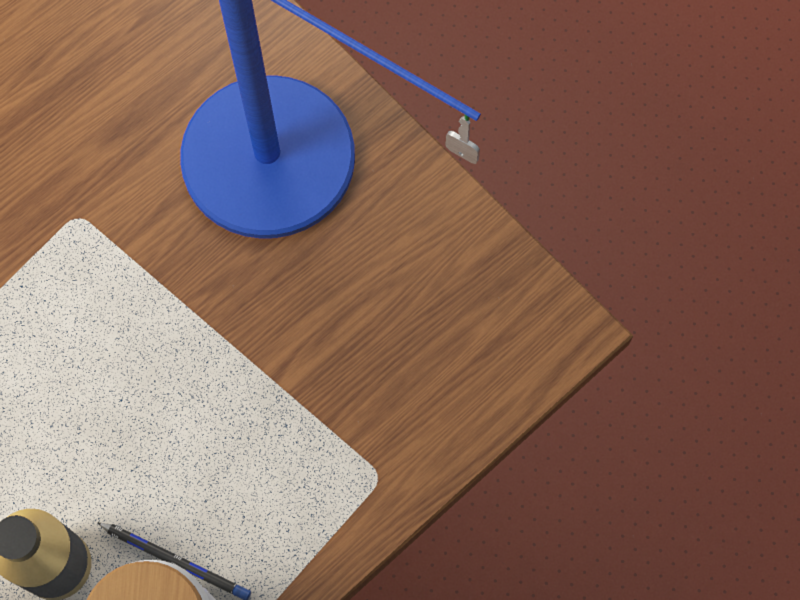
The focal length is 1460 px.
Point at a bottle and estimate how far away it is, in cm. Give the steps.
Location: (43, 555)
Edge pixels: (23, 588), (59, 521)
Size in the image = √((59 − 23)² + (588 − 521)²) = 76 px
Actual size ≈ 5.2 cm
Depth = focal length × actual size / size in the image = 1460 × 5.2 / 76 = 99.9 cm
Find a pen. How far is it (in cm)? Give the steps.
Location: (177, 560)
Edge pixels: (98, 522), (249, 596)
Size in the image = √((249 − 98)² + (596 − 522)²) = 168 px
Actual size ≈ 13.0 cm
Depth = focal length × actual size / size in the image = 1460 × 13.0 / 168 = 113.0 cm
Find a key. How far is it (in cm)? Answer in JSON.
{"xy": [463, 143], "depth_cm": 94.7}
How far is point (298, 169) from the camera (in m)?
1.201
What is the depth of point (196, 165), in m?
1.202
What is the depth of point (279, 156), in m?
1.205
